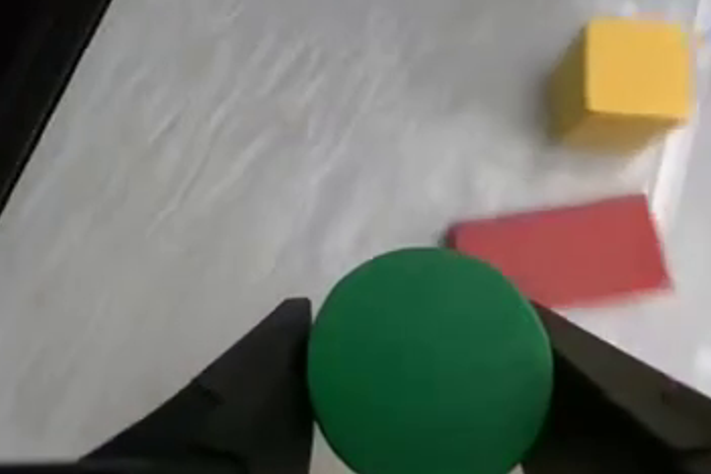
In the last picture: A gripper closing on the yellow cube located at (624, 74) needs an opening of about four centimetres.
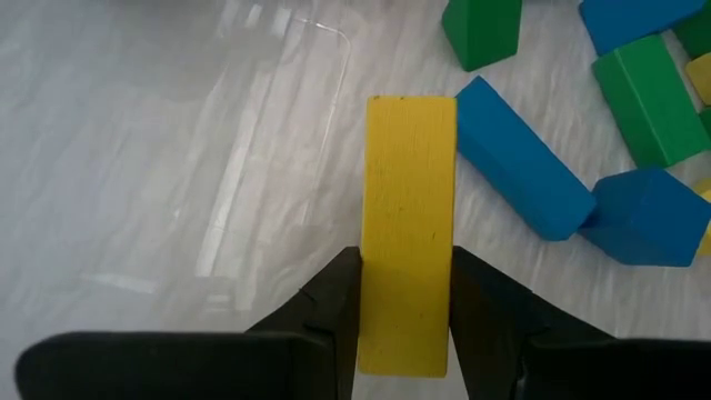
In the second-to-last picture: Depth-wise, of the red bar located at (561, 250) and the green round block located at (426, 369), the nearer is the green round block.
